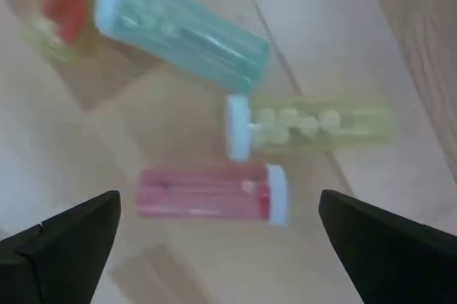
The longer of the white cap @ (238, 108) and the pink bottle in real life is the pink bottle.
The way the pink bottle must go, vertically in the frame, to land at the white cap @ (238, 108) is up.
